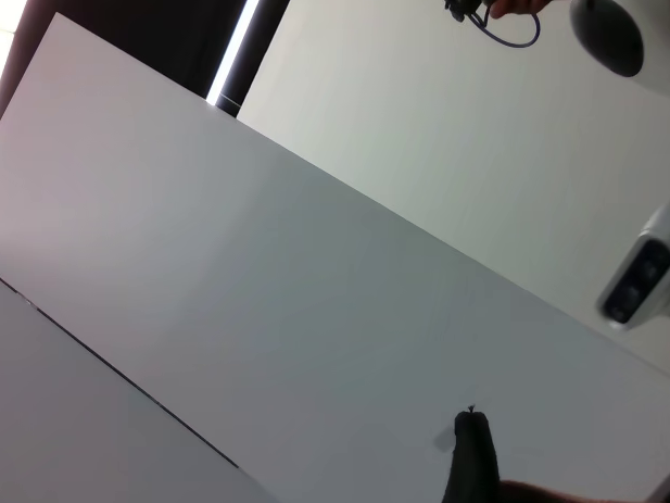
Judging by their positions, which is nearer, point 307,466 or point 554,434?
point 554,434

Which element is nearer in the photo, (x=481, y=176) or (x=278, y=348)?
(x=278, y=348)

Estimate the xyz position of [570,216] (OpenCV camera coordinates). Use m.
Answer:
(0.671, -0.099, 1.905)

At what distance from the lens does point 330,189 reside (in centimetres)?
77.4

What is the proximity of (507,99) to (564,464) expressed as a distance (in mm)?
1474

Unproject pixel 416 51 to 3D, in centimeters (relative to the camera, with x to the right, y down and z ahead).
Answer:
(25.3, -62.2, 207.6)

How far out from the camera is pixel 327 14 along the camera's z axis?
7.279 ft

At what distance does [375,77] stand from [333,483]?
1598 mm

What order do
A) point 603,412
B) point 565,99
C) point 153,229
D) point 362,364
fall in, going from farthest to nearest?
point 565,99, point 153,229, point 362,364, point 603,412

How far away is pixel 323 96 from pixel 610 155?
916mm

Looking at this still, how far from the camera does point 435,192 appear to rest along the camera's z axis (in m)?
2.049

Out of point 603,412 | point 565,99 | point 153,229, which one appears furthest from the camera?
point 565,99

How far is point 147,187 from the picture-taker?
0.860 m

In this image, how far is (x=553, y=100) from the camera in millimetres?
1927

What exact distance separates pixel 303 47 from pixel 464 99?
1.967 ft

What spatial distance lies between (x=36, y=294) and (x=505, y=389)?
0.637 meters

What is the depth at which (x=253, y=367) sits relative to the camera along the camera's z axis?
806 mm

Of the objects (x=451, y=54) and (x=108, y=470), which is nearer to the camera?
(x=108, y=470)

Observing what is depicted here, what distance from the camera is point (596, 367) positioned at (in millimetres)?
674

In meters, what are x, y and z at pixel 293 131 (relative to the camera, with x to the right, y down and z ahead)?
(-0.142, -0.410, 2.272)

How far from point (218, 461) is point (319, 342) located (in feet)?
0.661

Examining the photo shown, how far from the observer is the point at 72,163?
89.8 centimetres

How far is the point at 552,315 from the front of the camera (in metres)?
0.689
